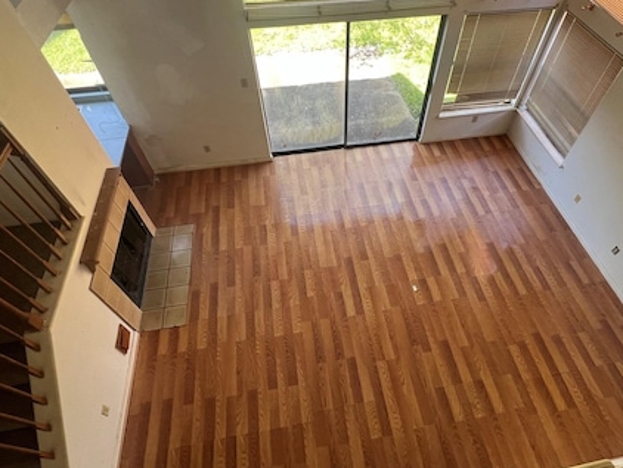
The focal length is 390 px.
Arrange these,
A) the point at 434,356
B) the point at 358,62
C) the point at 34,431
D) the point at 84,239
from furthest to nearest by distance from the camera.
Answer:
the point at 358,62, the point at 434,356, the point at 84,239, the point at 34,431

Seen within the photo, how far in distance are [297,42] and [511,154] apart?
311 centimetres

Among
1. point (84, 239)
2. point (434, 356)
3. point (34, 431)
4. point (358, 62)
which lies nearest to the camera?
point (34, 431)

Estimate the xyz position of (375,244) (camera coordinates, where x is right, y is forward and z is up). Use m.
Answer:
(0.71, 4.25, -0.10)

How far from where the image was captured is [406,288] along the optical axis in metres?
3.90

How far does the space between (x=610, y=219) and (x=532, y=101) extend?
1.82 metres

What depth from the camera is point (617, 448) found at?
2.94 m

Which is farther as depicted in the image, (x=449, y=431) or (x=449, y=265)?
(x=449, y=265)

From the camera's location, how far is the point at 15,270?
2800 millimetres

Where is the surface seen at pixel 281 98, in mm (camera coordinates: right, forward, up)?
(-360, 4846, 1705)

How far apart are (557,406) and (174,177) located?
4.71 m

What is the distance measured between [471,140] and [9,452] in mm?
5426

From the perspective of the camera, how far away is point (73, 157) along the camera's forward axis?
9.60 feet

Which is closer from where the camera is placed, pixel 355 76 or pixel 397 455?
pixel 397 455

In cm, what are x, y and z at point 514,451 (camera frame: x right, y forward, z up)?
(156, 299, -165)

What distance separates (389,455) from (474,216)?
8.73 feet

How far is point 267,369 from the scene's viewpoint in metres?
3.50

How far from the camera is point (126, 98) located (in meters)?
4.31

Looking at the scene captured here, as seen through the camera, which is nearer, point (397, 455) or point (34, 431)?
point (34, 431)

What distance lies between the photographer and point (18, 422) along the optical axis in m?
2.38

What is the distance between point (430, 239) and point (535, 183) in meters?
1.66

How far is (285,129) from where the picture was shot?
5225 millimetres

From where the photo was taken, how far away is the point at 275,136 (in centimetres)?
524
